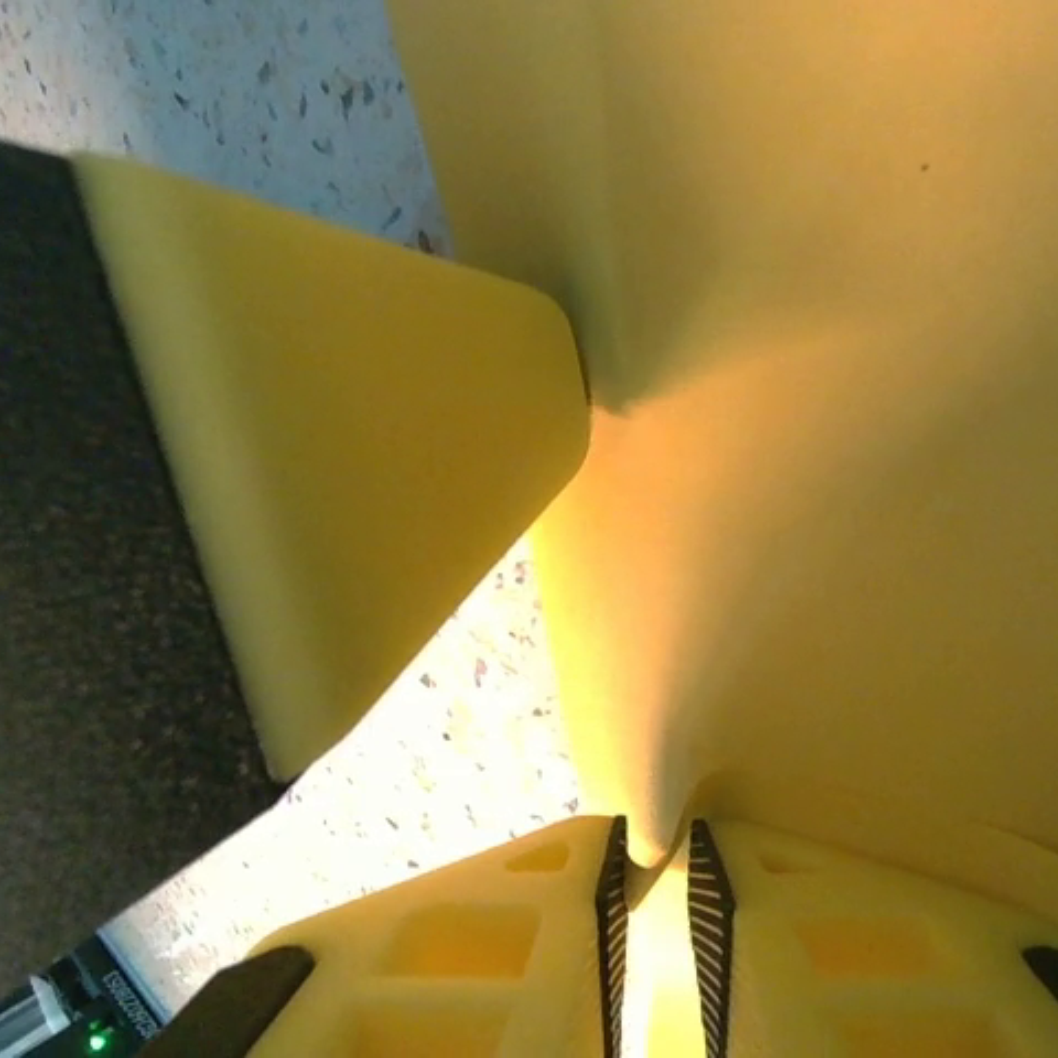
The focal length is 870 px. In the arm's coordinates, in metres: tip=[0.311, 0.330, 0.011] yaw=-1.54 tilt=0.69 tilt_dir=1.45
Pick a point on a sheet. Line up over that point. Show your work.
Sheet: at (979, 441)
Going straight down, the gripper lands at: (681, 843)
Gap right in the image: about 0.028 m
Gap up in the image: about 0.050 m
Image right, in the arm's axes = (cos(yaw), sin(yaw)) = (cos(-1.54), sin(-1.54)) = (0.031, -1.000)
Image up, in the arm's axes = (-sin(yaw), cos(yaw)) = (1.000, 0.031)
Move = gap right * image right + gap up * image up = 0.028 * (0.031, -1.000) + 0.050 * (1.000, 0.031) = (0.051, -0.026) m
New position = tip + move = (0.311, 0.330) + (0.051, -0.026) = (0.362, 0.304) m
Length of the move = sqrt(0.051^2 + (-0.026)^2) = 0.057 m
Already lined up (within 0.02 m)? 0.057 >= 0.02, so no
